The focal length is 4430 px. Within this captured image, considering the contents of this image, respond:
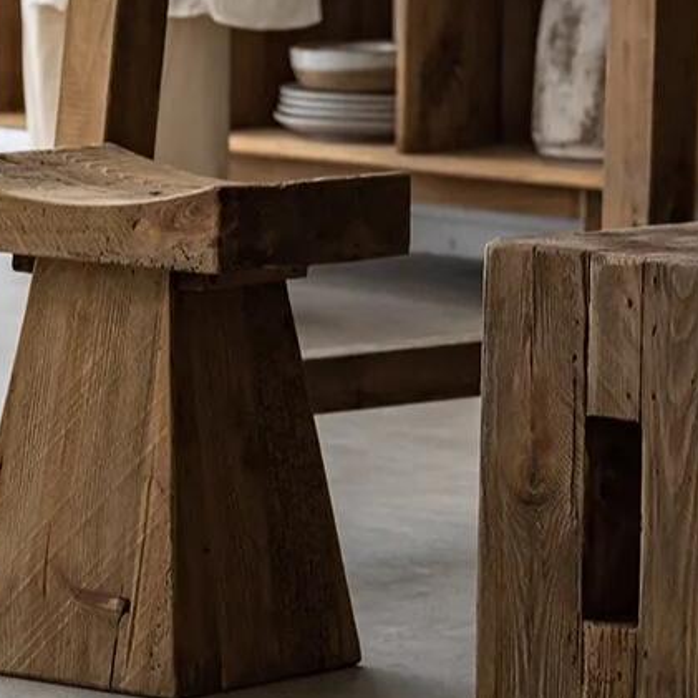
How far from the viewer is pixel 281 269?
3543 mm

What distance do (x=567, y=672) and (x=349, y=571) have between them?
1068 millimetres

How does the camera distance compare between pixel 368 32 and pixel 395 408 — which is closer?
pixel 395 408

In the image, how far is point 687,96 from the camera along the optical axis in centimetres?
486

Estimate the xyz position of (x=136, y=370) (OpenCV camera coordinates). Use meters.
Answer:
(-0.17, 0.02, 3.56)

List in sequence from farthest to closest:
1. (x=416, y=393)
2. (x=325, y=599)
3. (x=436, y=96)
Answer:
1. (x=436, y=96)
2. (x=416, y=393)
3. (x=325, y=599)

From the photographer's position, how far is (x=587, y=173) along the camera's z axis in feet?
20.9

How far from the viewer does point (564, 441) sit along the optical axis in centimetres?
321

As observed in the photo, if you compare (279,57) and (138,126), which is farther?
(279,57)

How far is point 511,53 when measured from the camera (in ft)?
22.7

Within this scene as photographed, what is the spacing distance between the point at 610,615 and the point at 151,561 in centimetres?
42

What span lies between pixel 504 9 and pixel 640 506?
12.2ft

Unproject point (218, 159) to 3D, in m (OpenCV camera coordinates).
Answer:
(-0.20, -0.28, 6.63)

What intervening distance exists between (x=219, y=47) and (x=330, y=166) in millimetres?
326

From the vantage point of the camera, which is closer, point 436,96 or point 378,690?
point 378,690

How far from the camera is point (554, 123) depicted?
21.5 ft

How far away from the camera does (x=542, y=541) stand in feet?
10.6

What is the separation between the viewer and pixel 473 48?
6786 millimetres

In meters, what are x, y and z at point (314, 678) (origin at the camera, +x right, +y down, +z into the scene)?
(-0.03, 0.28, 3.70)

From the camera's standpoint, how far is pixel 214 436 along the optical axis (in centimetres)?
357

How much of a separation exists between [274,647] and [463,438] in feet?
5.35

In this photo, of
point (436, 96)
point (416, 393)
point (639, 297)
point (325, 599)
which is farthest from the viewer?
point (436, 96)

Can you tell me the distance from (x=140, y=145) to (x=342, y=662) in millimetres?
751
